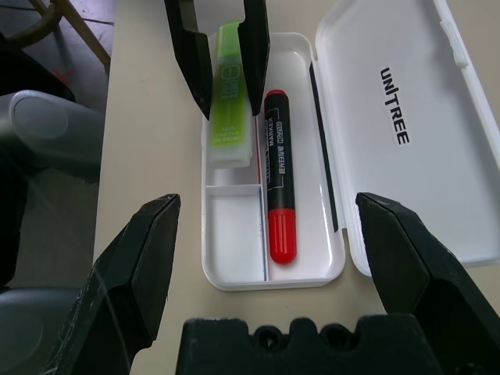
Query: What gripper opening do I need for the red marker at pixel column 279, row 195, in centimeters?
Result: 1.6 centimeters
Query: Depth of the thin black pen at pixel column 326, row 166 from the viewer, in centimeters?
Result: 21.1 centimeters
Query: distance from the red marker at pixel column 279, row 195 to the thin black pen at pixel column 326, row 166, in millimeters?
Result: 43 millimeters
